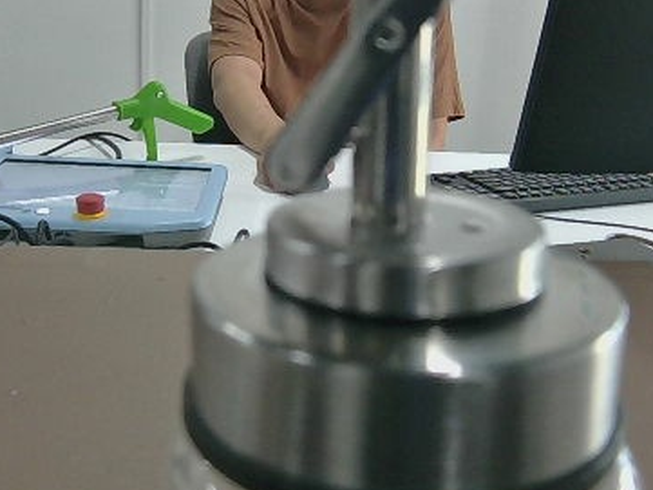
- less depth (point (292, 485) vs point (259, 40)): point (292, 485)
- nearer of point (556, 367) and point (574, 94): point (556, 367)
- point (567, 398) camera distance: 0.232 m
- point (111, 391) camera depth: 0.430 m
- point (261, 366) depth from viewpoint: 0.202 m
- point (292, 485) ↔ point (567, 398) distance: 0.081 m
